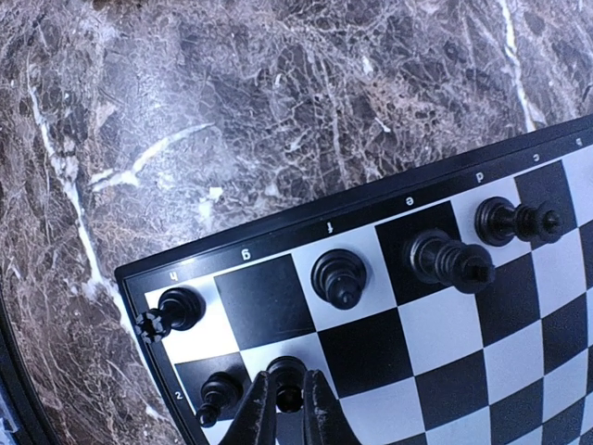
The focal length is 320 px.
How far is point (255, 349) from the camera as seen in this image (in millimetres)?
117

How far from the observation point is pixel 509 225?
0.09m

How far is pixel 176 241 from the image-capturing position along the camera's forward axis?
0.449 feet

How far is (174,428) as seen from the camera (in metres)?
0.14

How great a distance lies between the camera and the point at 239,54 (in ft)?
0.44

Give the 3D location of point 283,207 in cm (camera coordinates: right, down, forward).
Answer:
(-0.2, -0.7, 13.2)

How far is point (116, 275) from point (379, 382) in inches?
4.69

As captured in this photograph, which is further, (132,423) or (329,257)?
(132,423)

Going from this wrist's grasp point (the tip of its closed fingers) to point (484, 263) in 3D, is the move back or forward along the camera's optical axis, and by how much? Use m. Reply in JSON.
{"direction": "back", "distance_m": 0.026}

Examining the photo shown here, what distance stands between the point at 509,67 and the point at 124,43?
0.20 meters

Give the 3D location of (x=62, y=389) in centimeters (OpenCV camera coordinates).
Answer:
(-14.3, 10.6, 14.7)

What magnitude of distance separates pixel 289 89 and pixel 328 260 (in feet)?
0.25

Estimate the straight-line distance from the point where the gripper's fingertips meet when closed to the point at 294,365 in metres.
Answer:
0.02

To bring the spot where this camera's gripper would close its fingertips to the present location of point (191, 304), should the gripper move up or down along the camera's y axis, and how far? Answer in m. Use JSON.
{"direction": "up", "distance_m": 0.021}

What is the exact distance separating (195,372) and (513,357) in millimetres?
137

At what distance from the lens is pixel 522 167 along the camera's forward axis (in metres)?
0.10

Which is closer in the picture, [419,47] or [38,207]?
[419,47]

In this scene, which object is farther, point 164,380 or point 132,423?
point 132,423

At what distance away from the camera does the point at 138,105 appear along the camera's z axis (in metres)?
0.14

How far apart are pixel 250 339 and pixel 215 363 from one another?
0.064ft

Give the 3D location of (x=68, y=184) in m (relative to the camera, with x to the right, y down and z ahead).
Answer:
(-0.120, -0.021, 0.143)

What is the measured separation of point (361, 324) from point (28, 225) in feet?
0.63

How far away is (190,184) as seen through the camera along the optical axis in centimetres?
13.6

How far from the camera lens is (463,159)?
10.8 centimetres

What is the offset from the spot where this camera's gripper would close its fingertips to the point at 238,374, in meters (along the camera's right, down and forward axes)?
(-0.020, 0.009, 0.024)
